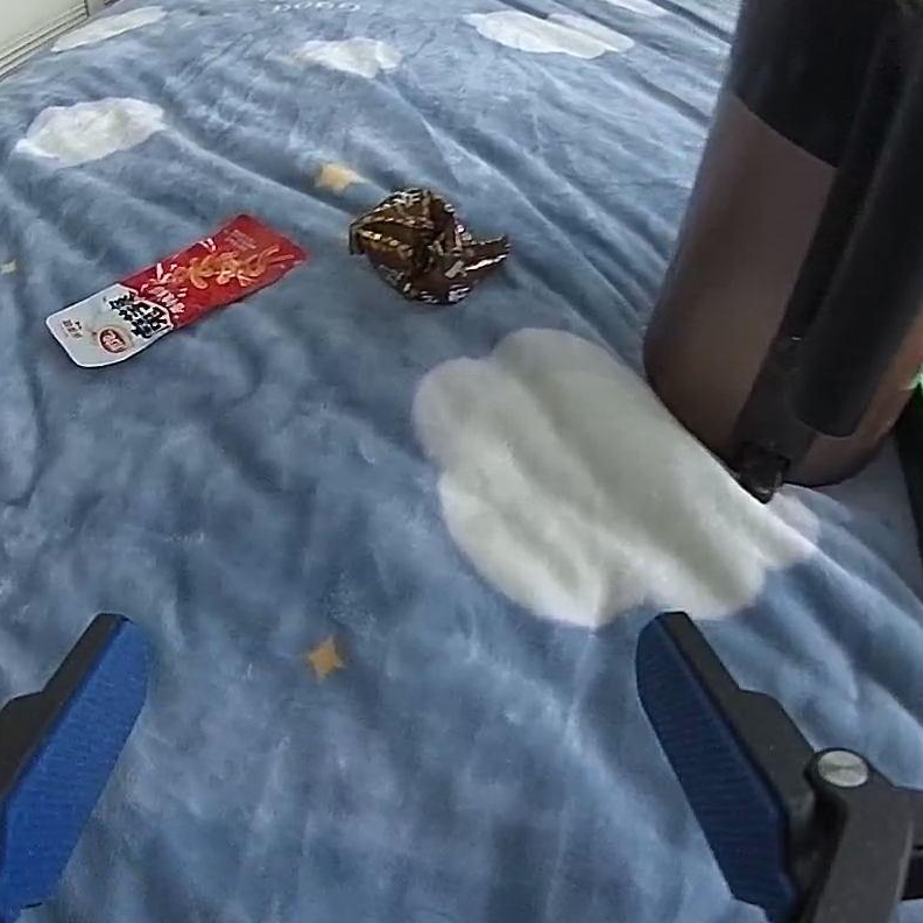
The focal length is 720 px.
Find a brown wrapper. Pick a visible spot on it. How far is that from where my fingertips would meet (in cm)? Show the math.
Where the fingertips would meet: pixel (397, 623), depth ≈ 12.9 cm
Brown wrapper: pixel (409, 237), depth ≈ 34.3 cm
Forward = object depth − fingertip depth = 34.3 − 12.9 = 21.4 cm
Right of the fingertips ≈ 0.8 cm
Down from the fingertips ≈ -12.8 cm
Straight-line distance = √(forward² + right² + down²) = √(21.4² + 0.8² + (-12.8)²) = 24.9 cm
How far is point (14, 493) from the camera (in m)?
0.297
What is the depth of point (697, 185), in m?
0.288
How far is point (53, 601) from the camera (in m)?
0.264
